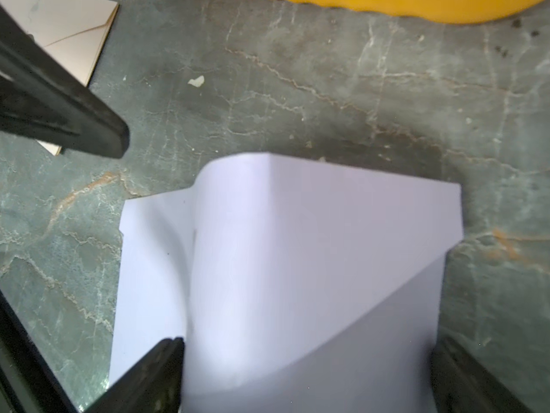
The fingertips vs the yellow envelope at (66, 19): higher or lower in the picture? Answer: Lower.
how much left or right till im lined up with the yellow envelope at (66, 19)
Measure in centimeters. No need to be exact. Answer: Left: 19 cm.
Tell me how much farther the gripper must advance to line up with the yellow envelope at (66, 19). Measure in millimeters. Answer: 195 mm.
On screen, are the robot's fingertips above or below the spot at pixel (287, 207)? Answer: Below.
